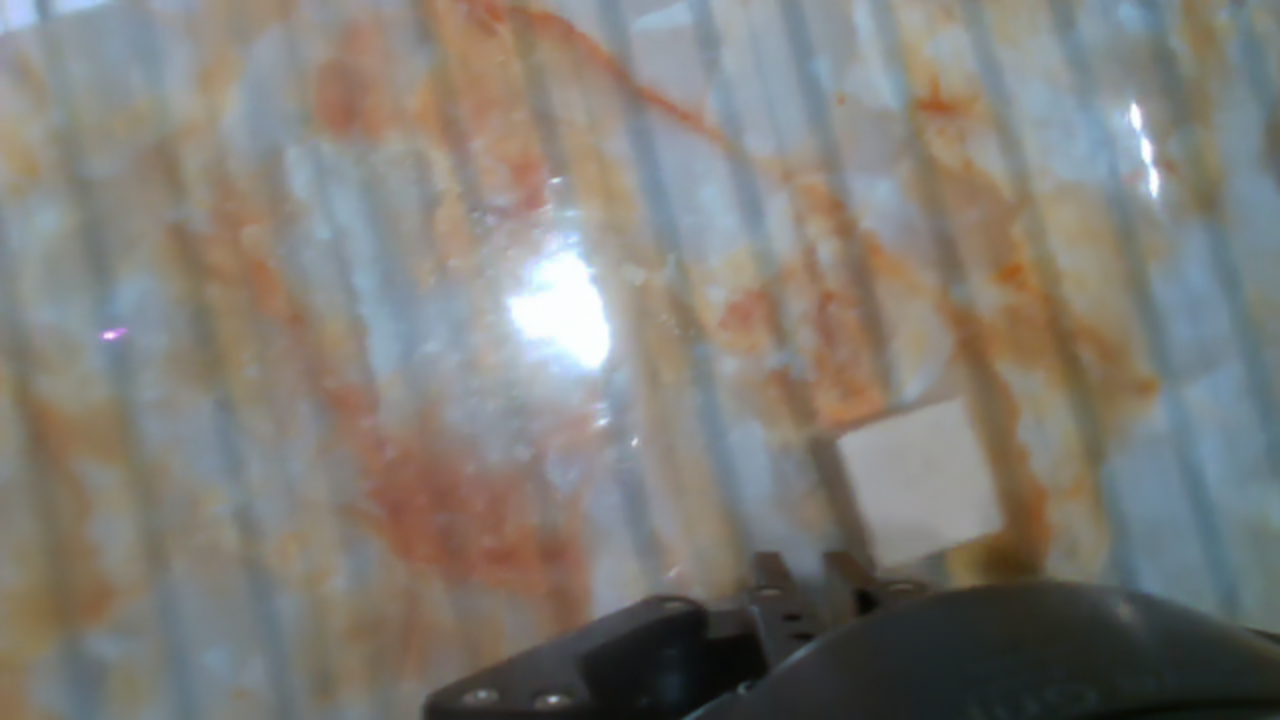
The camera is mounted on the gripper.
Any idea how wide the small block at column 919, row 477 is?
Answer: approx. 58 millimetres
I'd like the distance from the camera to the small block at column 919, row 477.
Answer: approx. 385 millimetres
